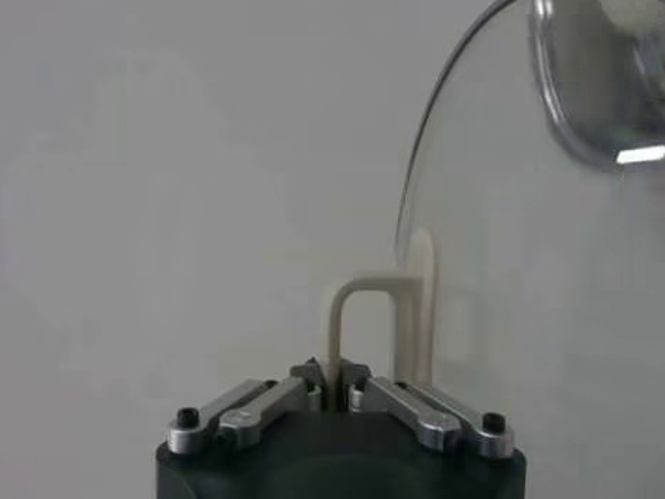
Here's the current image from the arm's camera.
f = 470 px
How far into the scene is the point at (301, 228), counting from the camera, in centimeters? 54.2 cm
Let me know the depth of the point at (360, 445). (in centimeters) 15.3 cm
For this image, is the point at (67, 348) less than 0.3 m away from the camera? no
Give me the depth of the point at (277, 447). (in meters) 0.150 m
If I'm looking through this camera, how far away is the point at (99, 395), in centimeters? 58.3 cm
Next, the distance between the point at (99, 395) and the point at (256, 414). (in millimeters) 523 mm
